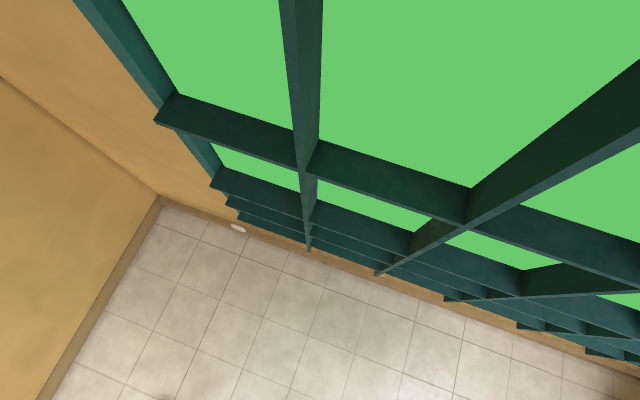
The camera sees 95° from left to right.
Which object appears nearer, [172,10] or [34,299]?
[172,10]

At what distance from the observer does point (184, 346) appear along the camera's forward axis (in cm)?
267.1

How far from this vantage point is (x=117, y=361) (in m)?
2.619

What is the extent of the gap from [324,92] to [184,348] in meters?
2.790

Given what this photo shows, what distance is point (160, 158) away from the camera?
180.7 cm

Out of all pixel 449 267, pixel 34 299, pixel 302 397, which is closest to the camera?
pixel 449 267

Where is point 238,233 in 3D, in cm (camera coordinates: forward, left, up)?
(304.0, 83.7, -34.4)

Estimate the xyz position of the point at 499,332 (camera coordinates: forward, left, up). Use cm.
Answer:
(276.3, -167.6, -123.7)

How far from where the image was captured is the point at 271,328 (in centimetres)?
273.7

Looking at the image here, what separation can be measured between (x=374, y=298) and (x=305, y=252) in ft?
2.627

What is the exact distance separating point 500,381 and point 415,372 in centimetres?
75.4

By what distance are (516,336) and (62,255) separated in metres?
3.852

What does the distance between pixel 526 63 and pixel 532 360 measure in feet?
10.435

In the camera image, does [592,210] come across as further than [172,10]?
Yes

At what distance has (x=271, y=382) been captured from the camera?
8.487 feet

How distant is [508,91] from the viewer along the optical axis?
0.563 metres

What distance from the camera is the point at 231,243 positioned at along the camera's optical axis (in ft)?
9.852

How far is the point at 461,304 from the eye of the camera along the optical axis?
265.8cm

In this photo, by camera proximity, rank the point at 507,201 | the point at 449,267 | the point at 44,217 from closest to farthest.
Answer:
the point at 507,201
the point at 449,267
the point at 44,217

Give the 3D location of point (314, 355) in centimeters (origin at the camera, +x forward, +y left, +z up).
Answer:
(266.6, 5.0, -140.1)

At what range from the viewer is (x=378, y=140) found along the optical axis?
0.852 meters

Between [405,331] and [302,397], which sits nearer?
[302,397]

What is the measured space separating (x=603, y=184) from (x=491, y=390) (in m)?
2.691
